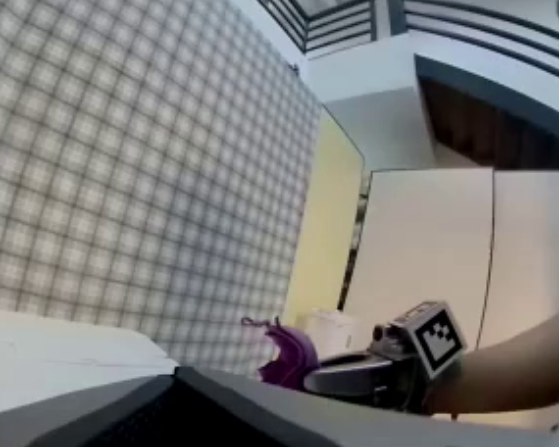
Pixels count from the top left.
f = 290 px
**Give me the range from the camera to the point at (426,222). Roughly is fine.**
2.26 m from the camera.

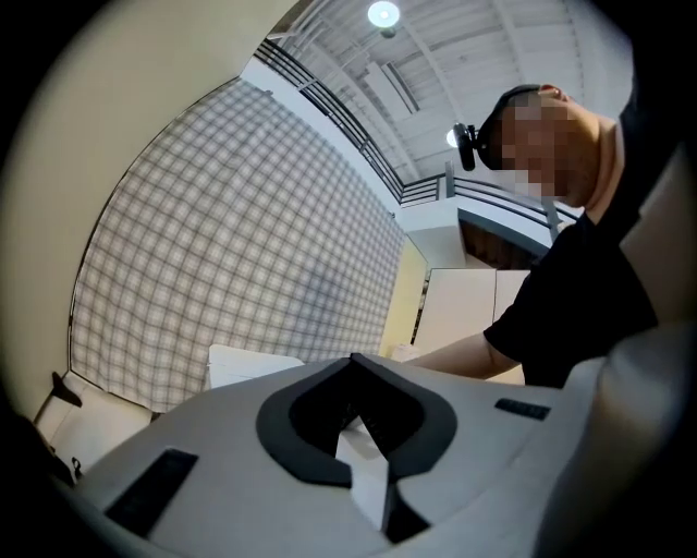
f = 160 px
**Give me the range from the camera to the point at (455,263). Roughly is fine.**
3.25 m from the camera.

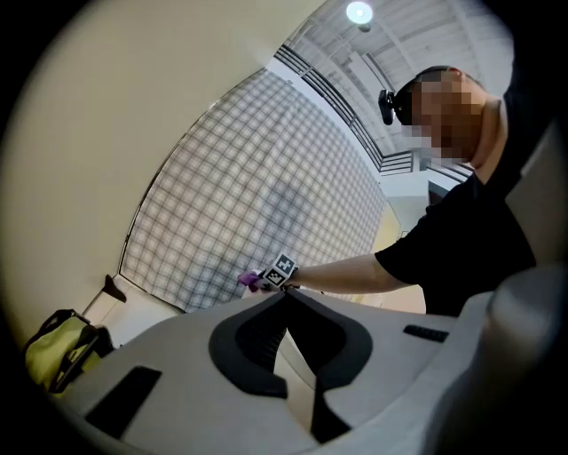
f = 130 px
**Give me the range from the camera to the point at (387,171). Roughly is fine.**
2.76 m from the camera.

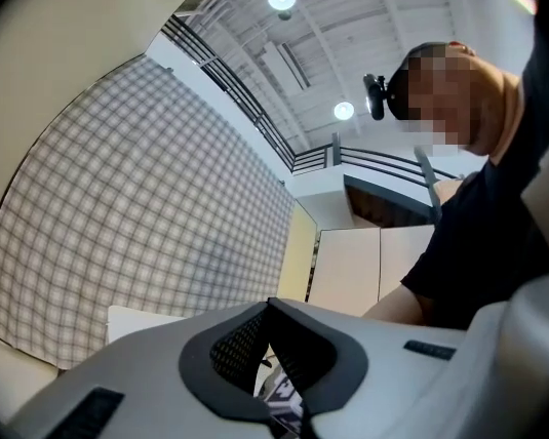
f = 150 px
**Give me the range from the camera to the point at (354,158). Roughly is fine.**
3.16 m from the camera.

